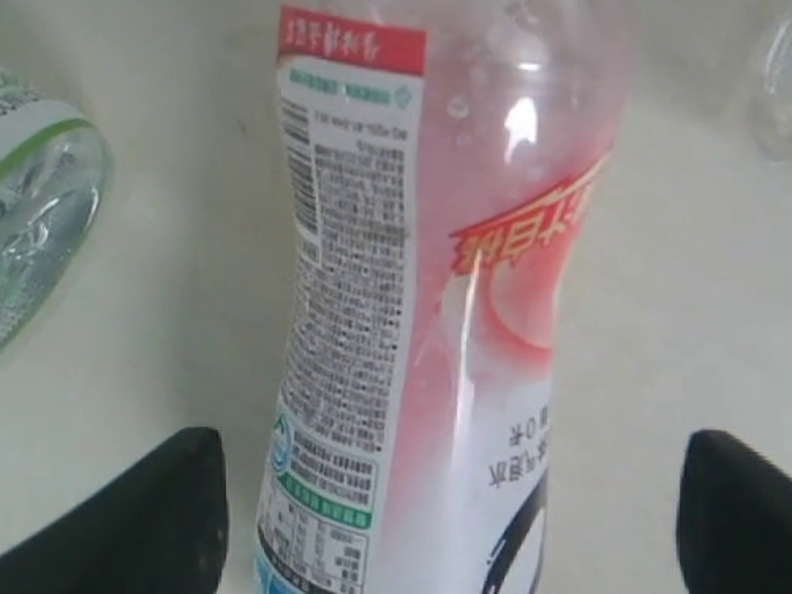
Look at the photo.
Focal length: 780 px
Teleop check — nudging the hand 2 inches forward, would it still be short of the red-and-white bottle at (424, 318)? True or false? false
